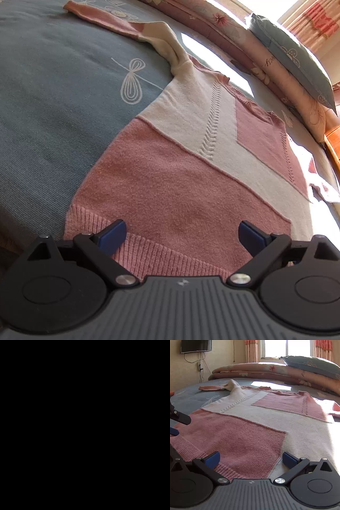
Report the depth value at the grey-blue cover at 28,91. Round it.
About 17 centimetres.
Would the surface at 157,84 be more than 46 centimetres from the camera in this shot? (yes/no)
no
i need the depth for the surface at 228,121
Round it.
Approximately 35 centimetres.
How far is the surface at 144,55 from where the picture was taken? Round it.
The surface at 144,55 sits about 34 centimetres away.
